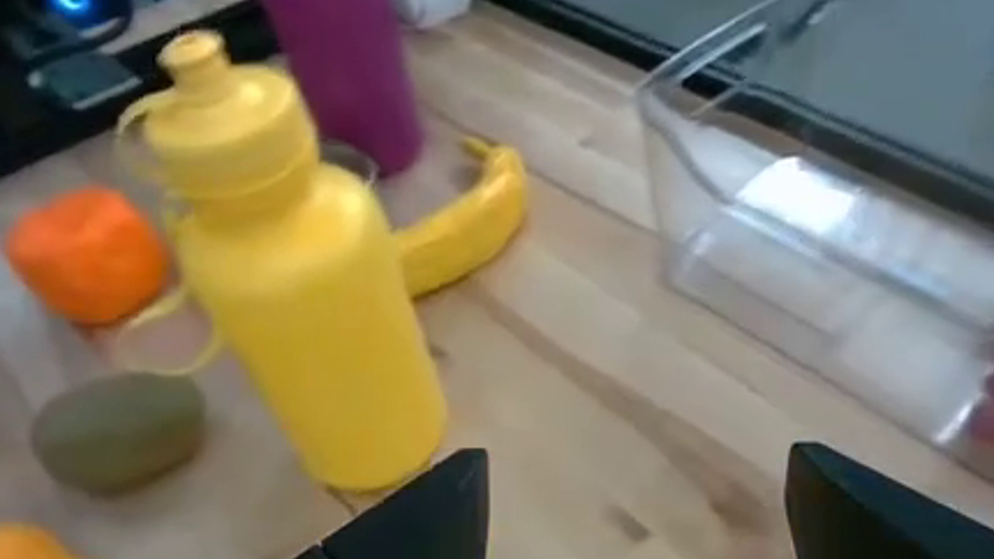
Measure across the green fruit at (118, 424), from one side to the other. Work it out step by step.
Actual span ≈ 5.1 cm
Edge pixels: (103, 379), (138, 484)
Span in pixels = √((138 − 103)² + (484 − 379)²) = 111 px
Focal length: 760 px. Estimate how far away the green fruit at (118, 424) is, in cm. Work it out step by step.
Depth = focal length × actual span / span in pixels = 760 × 5.1 / 111 = 34.9 cm
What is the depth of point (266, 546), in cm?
33.0
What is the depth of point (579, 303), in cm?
41.3
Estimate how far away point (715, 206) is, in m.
0.453
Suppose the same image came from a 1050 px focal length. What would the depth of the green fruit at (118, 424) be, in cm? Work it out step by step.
Depth = focal length × actual span / span in pixels = 1050 × 5.1 / 111 = 48.2 cm
